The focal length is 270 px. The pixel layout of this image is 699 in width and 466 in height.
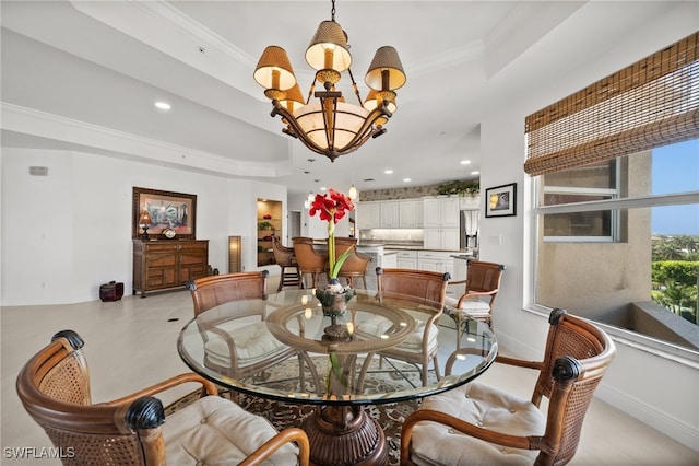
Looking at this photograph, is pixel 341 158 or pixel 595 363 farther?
pixel 341 158

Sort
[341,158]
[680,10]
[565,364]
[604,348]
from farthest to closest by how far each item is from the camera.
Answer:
[341,158] > [680,10] > [604,348] > [565,364]

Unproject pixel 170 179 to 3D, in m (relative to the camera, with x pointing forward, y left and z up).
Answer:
(5.93, 3.90, 1.16)

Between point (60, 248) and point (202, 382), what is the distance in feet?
17.5

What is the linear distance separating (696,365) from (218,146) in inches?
254

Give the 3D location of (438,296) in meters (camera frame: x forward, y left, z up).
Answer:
(2.25, -0.74, -0.53)

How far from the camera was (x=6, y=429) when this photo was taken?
5.59 feet

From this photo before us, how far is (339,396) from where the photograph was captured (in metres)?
1.01

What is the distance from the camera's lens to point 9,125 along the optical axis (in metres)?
3.70

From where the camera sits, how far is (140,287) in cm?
512

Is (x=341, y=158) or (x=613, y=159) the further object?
(x=341, y=158)

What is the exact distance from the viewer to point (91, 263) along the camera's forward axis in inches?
190

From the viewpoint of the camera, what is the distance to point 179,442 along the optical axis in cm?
102

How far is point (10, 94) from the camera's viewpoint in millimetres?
3340

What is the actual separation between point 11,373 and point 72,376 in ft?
8.37

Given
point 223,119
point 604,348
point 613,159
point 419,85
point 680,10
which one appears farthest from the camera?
point 223,119

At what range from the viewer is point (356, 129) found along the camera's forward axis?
191 centimetres

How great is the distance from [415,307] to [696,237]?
180 centimetres

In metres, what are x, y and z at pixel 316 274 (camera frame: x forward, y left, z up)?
(4.35, 0.53, -0.66)

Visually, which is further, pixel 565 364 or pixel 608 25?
pixel 608 25

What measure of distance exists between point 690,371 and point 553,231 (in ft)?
4.56

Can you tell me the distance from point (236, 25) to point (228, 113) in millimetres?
1041

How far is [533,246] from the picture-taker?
8.96 feet
